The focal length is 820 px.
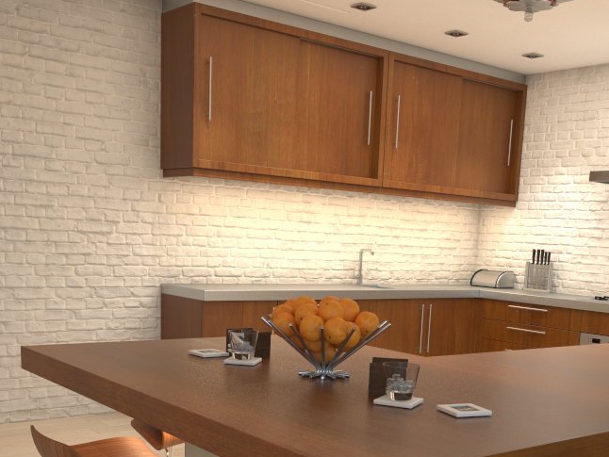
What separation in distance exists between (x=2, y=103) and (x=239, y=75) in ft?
4.97

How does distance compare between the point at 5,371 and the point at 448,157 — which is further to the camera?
the point at 448,157

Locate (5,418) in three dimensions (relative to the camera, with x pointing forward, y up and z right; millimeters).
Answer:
(5356, -1233, -1950)

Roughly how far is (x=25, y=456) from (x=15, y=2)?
2.74m

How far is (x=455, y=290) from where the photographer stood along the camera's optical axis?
695 cm

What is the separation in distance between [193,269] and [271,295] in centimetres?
69

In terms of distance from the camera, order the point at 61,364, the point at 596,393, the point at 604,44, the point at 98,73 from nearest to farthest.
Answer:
1. the point at 596,393
2. the point at 61,364
3. the point at 98,73
4. the point at 604,44

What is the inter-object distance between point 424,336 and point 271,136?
2075 millimetres

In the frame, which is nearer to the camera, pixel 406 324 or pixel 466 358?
pixel 466 358

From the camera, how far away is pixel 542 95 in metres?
7.50

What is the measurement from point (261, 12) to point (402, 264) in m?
2.52

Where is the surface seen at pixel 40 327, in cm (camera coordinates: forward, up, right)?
(550, -65, -173)

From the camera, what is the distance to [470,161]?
735cm

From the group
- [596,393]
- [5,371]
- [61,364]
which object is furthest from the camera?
[5,371]

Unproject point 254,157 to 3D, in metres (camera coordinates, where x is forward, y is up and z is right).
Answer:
(5.97, 0.47, -0.34)

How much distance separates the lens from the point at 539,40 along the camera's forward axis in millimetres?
6416

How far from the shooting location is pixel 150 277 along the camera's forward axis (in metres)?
5.97

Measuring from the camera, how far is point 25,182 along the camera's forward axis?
547 cm

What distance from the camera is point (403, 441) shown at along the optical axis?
1.56 m

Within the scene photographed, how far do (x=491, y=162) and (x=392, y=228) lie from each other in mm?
1085

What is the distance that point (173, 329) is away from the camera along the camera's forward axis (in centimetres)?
585

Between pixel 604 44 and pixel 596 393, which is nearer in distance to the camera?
pixel 596 393

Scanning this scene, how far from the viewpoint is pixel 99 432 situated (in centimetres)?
520
